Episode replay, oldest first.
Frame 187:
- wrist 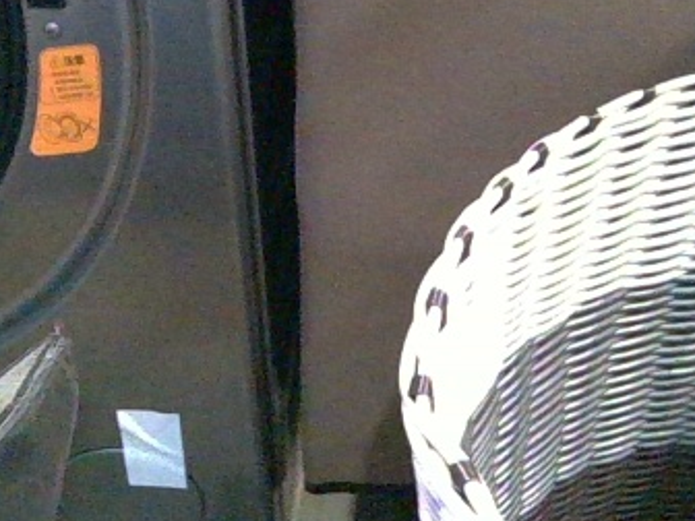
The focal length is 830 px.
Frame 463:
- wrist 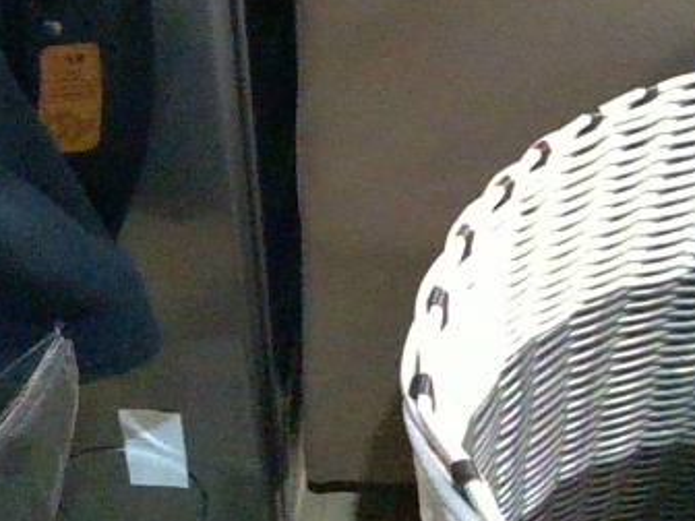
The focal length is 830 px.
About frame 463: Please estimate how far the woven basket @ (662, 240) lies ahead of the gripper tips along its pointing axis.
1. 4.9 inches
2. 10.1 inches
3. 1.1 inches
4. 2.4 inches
2
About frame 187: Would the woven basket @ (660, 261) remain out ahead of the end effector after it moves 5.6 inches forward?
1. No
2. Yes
2
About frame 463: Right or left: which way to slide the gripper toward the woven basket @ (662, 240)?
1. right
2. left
1
